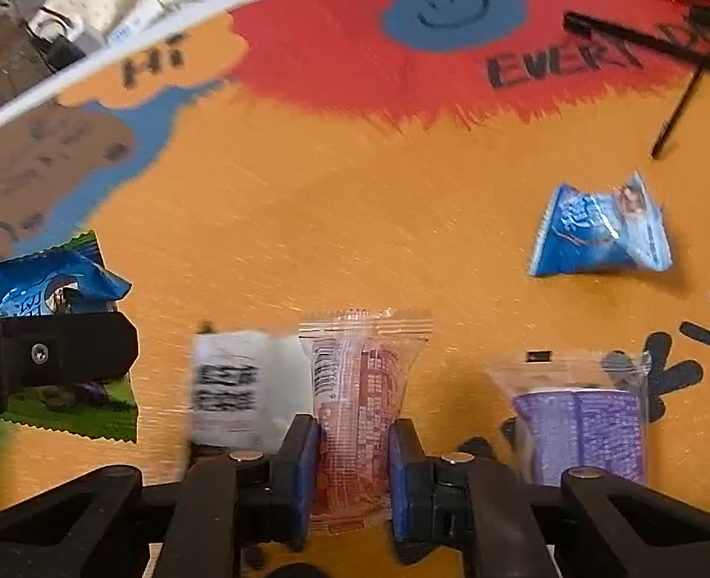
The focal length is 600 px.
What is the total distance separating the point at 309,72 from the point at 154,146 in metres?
0.11

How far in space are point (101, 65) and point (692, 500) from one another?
49.2cm

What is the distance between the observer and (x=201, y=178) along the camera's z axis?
33.1 cm

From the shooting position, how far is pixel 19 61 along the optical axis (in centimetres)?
144.1

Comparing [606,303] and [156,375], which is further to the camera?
[156,375]

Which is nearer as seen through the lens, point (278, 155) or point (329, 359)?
point (329, 359)

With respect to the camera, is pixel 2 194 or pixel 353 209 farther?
pixel 2 194

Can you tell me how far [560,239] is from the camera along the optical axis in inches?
9.36

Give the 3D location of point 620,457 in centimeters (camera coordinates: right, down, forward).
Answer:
(8.9, 5.6, 18.0)

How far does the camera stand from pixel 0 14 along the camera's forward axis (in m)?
1.30

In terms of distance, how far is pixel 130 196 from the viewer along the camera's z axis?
1.113 ft

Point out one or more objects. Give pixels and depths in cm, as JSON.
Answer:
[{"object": "red packet", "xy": [361, 399], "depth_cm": 14.1}]

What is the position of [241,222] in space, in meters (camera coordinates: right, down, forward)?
(-0.059, -0.034, 0.306)

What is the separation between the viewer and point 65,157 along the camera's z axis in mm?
381

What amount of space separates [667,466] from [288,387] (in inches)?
5.87

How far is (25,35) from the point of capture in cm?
139.3

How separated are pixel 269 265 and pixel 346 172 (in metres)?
0.06

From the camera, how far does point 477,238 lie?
26.7 cm
